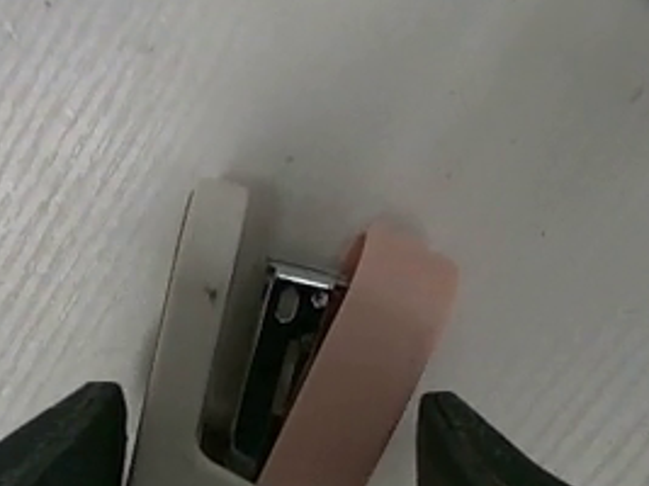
**Question:** Does the spot at pixel (594, 117) lie farther from the camera than the stapler @ (341, 394)? Return a boolean.
**Answer:** True

**Question:** From this vantage point, how far off is the spot at pixel (263, 232)? Tell me briefly.
**Answer:** I'd estimate 155 millimetres.

**Question:** How far off is the stapler @ (341, 394) from the spot at pixel (594, 117)? Tell me briefly.
**Answer:** Close to 62 millimetres.

**Question:** Compute the depth of the spot at pixel (499, 15) in camera coordinates. Tell me briefly.
**Answer:** Estimated at 151 millimetres.

**Question:** Please tell me the depth of the spot at pixel (426, 217) as seen from the camera. Tell me briefly.
**Answer:** It's about 156 millimetres away.

**Question:** depth of the spot at pixel (458, 32)
Tell me briefly.
**Answer:** Its depth is about 151 millimetres.

**Question:** From this vantage point, how far off is the spot at pixel (489, 336)? Tell me briefly.
**Answer:** Maybe 159 millimetres.

